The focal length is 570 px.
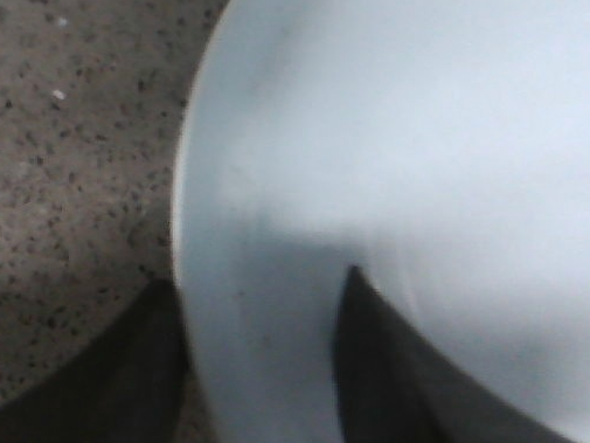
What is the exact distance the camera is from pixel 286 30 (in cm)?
12.4

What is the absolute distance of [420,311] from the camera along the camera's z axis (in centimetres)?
13.1

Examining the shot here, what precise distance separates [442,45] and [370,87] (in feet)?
0.061

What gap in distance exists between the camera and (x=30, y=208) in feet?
0.406

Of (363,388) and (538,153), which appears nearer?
(363,388)

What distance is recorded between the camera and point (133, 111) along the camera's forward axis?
12.5cm

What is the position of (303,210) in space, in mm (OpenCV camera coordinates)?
(2, -2, 127)

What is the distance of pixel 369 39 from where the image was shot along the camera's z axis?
0.413 ft

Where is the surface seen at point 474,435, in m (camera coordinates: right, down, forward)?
(0.022, 0.026, 0.073)

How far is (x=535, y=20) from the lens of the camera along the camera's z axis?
0.425 ft

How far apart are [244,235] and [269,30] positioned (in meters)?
0.045

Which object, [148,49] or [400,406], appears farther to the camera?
[148,49]

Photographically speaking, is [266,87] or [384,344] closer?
[384,344]

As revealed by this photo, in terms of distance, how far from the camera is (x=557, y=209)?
13.2 centimetres

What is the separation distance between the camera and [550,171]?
132 millimetres

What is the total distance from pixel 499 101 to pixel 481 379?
62 millimetres

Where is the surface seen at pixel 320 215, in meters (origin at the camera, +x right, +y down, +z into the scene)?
(0.006, -0.001, 0.127)

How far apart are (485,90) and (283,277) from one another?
0.202 feet

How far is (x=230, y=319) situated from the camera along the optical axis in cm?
12.6

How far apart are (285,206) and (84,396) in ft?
0.206

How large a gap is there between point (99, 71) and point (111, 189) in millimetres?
26
